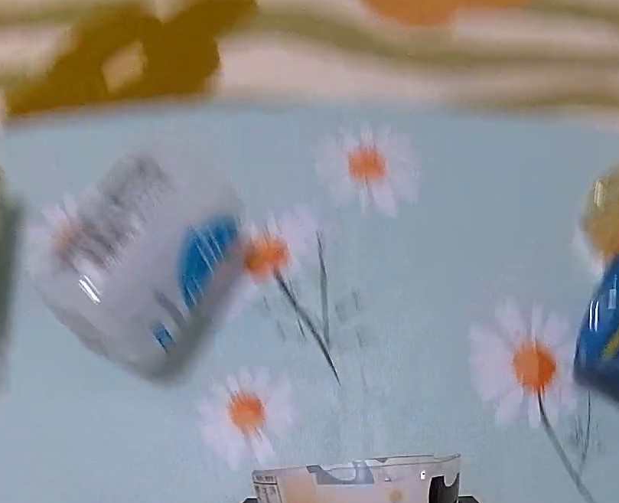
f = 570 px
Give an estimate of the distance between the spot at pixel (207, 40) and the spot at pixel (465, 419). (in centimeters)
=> Close to 49.8 centimeters.
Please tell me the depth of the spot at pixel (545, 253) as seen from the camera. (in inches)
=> Approximately 10.5 inches.
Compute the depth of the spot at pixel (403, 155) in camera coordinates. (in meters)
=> Roughly 0.294 meters from the viewpoint.
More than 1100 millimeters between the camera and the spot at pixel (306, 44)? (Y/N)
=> N
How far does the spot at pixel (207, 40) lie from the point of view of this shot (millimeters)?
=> The spot at pixel (207, 40) sits about 582 millimeters away.
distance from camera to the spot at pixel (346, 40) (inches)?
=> I'd estimate 22.9 inches.
